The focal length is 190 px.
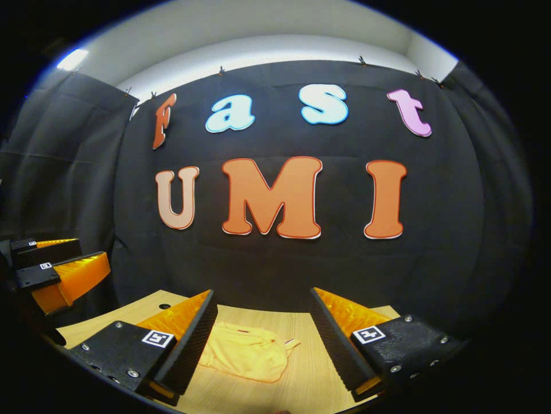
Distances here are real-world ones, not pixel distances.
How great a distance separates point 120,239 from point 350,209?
1.031 metres

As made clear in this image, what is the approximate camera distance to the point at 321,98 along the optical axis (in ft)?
1.921

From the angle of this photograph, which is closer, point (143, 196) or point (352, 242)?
point (352, 242)

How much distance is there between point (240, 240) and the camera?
65.4 cm

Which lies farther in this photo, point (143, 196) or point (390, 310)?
point (143, 196)

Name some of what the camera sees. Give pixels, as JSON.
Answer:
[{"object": "table", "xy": [314, 374]}, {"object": "shirt", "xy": [248, 357]}]

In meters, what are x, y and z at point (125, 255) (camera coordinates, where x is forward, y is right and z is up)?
(0.666, -0.737, -0.272)

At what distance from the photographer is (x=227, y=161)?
64.8 cm

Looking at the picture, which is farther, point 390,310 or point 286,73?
point 286,73

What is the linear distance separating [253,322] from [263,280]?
0.192m

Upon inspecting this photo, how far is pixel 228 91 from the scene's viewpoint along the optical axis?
25.35 inches

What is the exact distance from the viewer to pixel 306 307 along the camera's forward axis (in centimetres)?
62.4

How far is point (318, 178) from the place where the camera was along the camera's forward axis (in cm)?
59.9

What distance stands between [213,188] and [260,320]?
0.590 metres

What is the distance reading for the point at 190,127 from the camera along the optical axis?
0.671 m

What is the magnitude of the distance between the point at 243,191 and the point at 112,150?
2.425 ft

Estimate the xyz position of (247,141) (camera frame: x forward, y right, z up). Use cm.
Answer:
(63.5, -10.0, 27.5)

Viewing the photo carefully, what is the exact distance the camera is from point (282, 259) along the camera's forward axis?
0.634 m
